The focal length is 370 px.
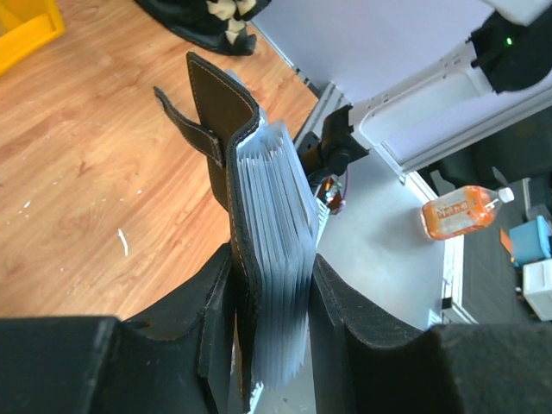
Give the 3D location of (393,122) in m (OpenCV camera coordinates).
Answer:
(0.173, -0.125, 0.547)

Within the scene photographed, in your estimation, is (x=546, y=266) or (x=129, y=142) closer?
(x=129, y=142)

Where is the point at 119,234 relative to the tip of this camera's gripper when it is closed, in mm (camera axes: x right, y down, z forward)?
(-188, 13, 297)

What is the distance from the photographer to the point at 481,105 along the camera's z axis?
0.81 meters

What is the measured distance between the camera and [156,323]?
0.253ft

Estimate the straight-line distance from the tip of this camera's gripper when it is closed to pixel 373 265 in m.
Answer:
0.64

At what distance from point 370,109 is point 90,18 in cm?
42.7

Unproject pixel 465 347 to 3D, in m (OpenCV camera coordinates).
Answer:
(0.017, 0.013, 0.033)

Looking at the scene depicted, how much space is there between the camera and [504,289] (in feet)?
11.67

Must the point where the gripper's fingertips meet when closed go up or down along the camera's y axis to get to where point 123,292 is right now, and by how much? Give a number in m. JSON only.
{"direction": "down", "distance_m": 0.078}

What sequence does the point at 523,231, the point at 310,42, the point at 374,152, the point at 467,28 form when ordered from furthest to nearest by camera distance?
the point at 523,231 → the point at 374,152 → the point at 310,42 → the point at 467,28

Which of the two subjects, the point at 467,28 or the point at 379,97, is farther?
the point at 467,28

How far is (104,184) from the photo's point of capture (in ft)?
1.50

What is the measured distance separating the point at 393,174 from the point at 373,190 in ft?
0.39

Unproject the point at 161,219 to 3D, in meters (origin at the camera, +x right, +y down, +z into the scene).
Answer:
(-0.150, 0.016, 0.489)

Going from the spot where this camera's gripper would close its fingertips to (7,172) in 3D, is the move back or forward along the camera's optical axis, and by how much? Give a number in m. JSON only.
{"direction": "forward", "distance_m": 0.245}

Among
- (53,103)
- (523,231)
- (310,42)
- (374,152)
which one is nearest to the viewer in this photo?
(53,103)

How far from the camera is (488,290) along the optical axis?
3292 mm

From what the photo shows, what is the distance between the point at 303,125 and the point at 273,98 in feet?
0.28

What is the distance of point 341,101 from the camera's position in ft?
2.98

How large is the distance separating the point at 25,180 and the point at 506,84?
1.864 feet

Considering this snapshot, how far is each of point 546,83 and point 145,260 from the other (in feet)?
2.68

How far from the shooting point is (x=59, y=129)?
17.52 inches

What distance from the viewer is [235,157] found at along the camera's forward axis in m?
0.13

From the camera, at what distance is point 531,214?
4611mm

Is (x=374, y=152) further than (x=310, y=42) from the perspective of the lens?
Yes

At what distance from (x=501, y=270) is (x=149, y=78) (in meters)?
4.04
